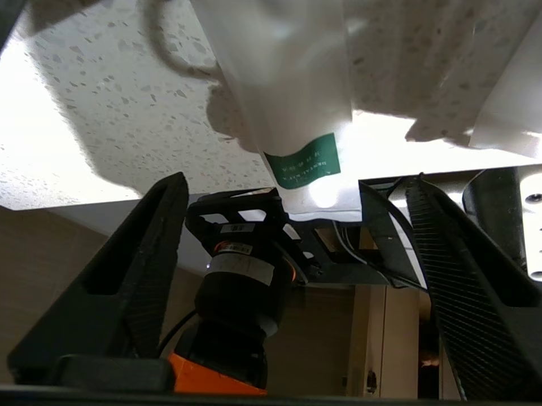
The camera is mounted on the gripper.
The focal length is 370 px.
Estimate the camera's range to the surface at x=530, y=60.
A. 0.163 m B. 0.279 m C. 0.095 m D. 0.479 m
C
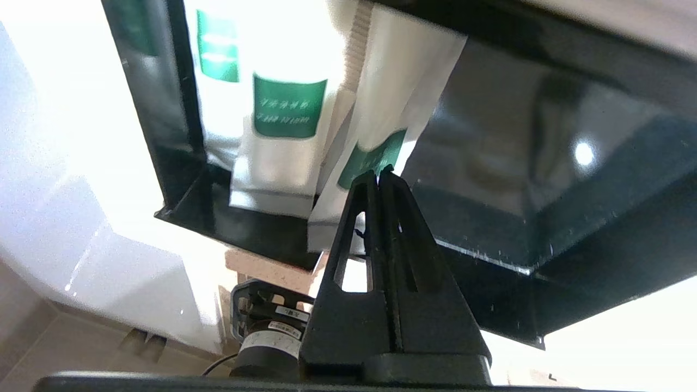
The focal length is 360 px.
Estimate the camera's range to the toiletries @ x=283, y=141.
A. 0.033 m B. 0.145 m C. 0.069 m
B
